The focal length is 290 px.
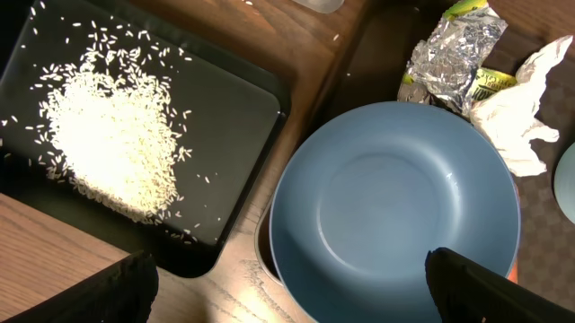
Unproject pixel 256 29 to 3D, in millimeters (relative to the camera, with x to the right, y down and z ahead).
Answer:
(-31, -124, 270)

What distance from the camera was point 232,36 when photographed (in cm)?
27.0

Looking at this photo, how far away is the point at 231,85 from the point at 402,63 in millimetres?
161

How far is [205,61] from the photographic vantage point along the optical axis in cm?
26.9

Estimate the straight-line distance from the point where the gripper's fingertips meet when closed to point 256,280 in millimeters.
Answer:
212

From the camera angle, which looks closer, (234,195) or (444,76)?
(444,76)

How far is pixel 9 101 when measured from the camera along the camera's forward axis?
27.1 cm

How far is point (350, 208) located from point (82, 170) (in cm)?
25.8

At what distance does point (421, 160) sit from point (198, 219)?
0.716 ft

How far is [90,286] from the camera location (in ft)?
0.222

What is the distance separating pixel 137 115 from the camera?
0.892ft

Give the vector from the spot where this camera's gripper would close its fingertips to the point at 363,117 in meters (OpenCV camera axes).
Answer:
(0.060, -0.070, 0.140)

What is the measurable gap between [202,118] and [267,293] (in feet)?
0.597

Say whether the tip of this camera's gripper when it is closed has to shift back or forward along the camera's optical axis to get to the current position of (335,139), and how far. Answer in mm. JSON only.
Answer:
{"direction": "forward", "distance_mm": 152}

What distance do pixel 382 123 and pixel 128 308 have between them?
0.220 meters

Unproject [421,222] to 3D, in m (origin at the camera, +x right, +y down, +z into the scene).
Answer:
(0.127, 0.058, 0.279)

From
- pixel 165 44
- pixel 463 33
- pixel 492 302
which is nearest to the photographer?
pixel 492 302

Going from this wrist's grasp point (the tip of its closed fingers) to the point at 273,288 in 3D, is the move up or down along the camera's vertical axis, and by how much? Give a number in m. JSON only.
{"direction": "down", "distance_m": 0.091}

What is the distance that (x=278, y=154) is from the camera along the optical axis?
278 mm

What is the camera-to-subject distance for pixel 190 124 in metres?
0.273

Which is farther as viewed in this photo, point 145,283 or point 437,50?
point 437,50

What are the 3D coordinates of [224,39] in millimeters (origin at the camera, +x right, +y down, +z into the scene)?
(-61, -114, 271)

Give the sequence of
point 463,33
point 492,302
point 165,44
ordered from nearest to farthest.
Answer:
point 492,302
point 463,33
point 165,44

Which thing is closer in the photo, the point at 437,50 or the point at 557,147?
the point at 437,50

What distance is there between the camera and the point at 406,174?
0.904 feet

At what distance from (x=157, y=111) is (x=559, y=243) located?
0.409 meters

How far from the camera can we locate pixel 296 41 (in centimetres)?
27.1
